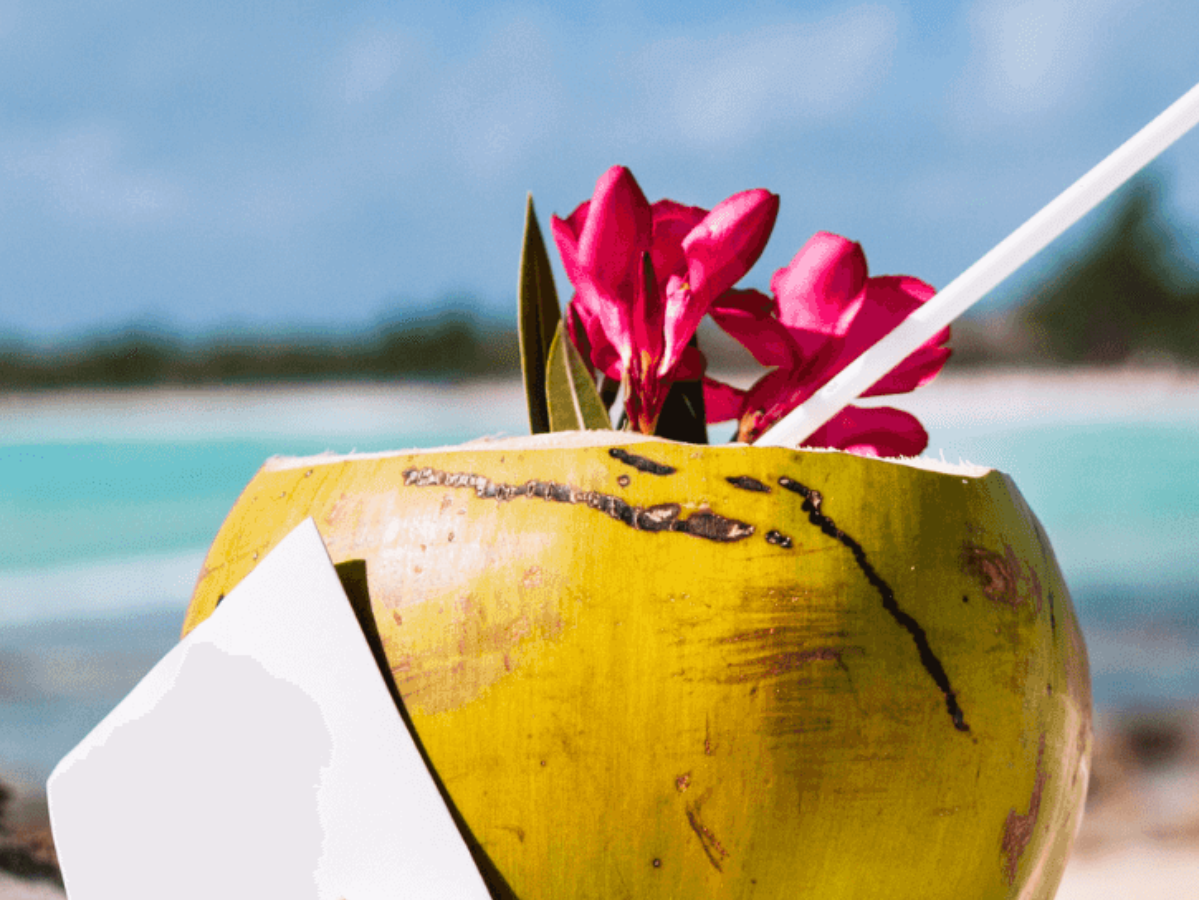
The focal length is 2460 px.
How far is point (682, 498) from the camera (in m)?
0.44
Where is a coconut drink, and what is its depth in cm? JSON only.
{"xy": [738, 617], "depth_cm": 44.1}
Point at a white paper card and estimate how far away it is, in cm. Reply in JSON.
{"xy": [258, 834], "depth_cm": 45.7}
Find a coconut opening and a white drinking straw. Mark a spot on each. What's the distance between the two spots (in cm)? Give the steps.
Coconut opening: pixel (611, 442), depth ≈ 45.2 cm
White drinking straw: pixel (1098, 182), depth ≈ 47.1 cm
Difference across the image ≈ 10.5 cm
Depth difference = 47.1 - 45.2 = 1.9 cm
Distance = √(difference across the image² + depth difference²) = √(10.5² + 1.9²) = 10.7 cm
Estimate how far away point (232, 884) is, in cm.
46.1
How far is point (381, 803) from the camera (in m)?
0.45
